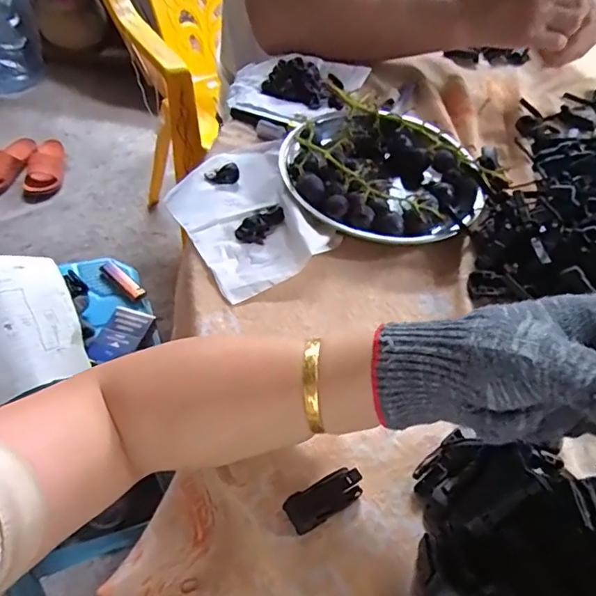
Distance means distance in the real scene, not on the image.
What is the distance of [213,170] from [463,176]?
0.242 metres

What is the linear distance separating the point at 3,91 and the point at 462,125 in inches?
78.51

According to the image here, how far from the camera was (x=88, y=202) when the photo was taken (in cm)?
173.0

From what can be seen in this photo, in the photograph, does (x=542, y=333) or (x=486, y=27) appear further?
(x=486, y=27)

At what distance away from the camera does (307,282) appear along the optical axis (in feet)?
1.405

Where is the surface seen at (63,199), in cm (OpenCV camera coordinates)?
(-74.0, -31.1, 170.3)

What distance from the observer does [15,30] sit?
1981 mm

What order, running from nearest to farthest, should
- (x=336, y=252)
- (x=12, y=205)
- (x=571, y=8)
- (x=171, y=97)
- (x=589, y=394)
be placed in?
1. (x=589, y=394)
2. (x=336, y=252)
3. (x=571, y=8)
4. (x=171, y=97)
5. (x=12, y=205)

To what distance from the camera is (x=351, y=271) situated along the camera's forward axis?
0.445 m

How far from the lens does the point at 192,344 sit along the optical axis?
0.328 m

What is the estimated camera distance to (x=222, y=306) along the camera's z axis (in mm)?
415

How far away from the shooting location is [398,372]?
27.8cm

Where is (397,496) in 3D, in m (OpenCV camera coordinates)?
(0.061, 0.122, 0.333)

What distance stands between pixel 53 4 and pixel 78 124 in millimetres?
406

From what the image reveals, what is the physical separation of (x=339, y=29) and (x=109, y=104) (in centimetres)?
166.9

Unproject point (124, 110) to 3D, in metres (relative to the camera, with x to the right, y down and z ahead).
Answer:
(-0.658, -0.714, 2.050)

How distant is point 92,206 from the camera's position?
1732 mm

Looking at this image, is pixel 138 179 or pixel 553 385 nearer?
pixel 553 385

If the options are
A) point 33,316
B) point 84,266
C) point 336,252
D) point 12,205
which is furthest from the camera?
point 12,205

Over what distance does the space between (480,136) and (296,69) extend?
0.216 metres

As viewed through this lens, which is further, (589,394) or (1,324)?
(1,324)

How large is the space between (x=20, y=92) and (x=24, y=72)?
0.079 m

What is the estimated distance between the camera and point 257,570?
320 mm
